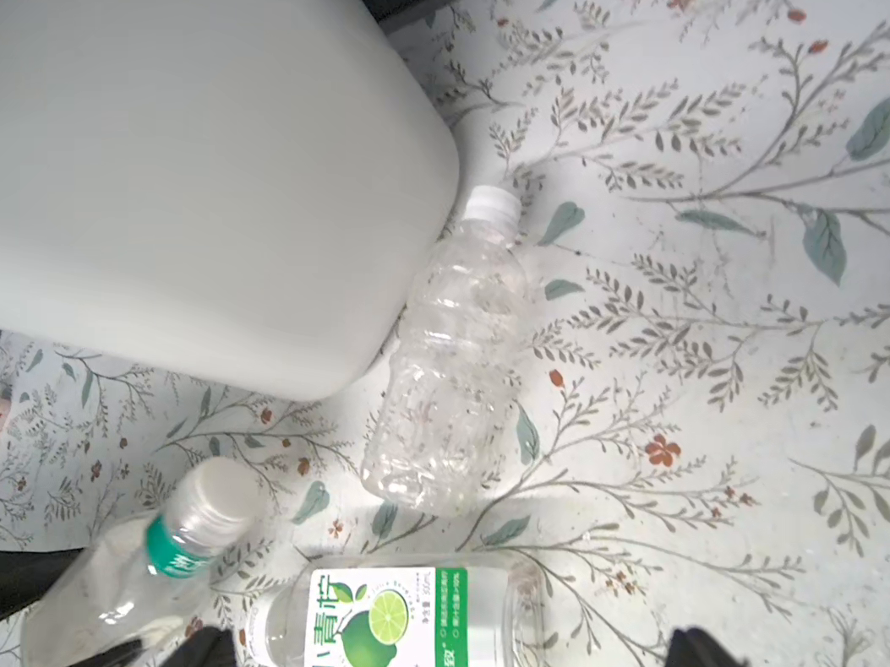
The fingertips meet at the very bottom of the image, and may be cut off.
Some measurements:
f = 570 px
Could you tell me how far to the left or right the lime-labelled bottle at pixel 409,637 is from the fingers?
1.7 centimeters to the left
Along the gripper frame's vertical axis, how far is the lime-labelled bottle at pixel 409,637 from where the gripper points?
14.3 centimeters down
